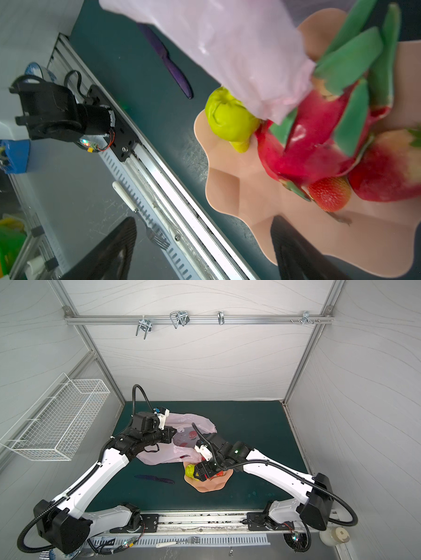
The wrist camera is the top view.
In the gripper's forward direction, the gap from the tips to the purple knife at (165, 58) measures 29.0 centimetres.
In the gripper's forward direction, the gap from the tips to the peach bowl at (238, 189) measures 11.0 centimetres.
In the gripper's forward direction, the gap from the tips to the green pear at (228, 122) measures 9.5 centimetres.
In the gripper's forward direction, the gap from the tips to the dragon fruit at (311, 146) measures 5.8 centimetres.
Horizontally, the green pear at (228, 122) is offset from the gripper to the right.
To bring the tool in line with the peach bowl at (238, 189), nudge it right.
